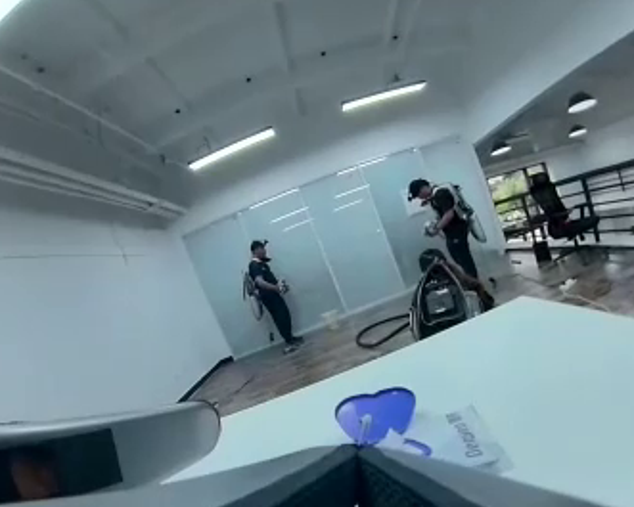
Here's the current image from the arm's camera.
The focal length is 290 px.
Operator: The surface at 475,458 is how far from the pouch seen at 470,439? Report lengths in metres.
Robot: Close to 0.026 metres.
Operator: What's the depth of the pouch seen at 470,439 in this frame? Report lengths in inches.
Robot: Looks like 8.8 inches.
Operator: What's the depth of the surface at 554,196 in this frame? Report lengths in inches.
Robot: It's 104.6 inches away.
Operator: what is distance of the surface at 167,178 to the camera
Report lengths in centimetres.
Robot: Close to 474.4 centimetres.
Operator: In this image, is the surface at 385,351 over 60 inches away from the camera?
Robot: Yes
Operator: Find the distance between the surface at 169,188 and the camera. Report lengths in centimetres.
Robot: 482.4 centimetres, roughly.
